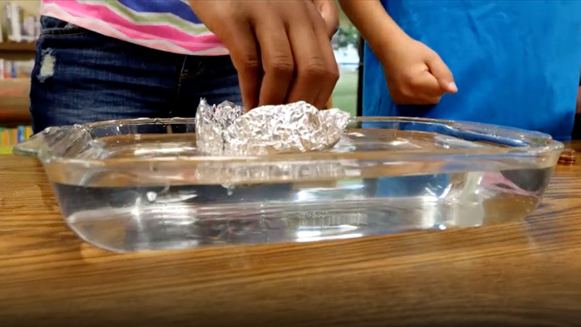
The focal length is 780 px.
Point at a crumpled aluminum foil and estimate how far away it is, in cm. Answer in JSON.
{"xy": [267, 129], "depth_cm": 62.2}
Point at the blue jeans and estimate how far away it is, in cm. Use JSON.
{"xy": [119, 79], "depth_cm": 89.1}
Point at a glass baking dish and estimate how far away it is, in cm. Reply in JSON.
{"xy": [290, 186], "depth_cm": 53.0}
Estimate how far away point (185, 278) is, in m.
0.491
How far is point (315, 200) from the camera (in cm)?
56.7
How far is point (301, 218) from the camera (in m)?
0.556
